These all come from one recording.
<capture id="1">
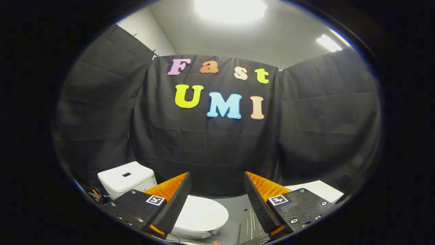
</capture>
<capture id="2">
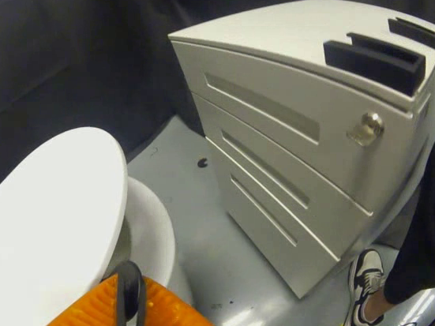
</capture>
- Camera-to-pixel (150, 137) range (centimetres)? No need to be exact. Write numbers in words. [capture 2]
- One hundred thirty-five centimetres.
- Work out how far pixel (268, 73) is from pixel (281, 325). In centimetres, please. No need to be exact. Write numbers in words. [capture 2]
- Sixty-eight centimetres.
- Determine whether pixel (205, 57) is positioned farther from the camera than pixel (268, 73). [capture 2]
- Yes.
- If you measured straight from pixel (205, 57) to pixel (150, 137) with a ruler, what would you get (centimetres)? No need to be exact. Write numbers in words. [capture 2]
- One hundred nine centimetres.
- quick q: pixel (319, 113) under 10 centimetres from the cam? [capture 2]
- No.
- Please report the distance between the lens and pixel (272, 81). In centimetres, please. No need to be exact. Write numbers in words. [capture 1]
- One hundred twenty-three centimetres.
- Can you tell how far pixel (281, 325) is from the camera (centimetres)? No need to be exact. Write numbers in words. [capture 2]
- Fifty-three centimetres.
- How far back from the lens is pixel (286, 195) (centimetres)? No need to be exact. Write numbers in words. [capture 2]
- Thirty-six centimetres.
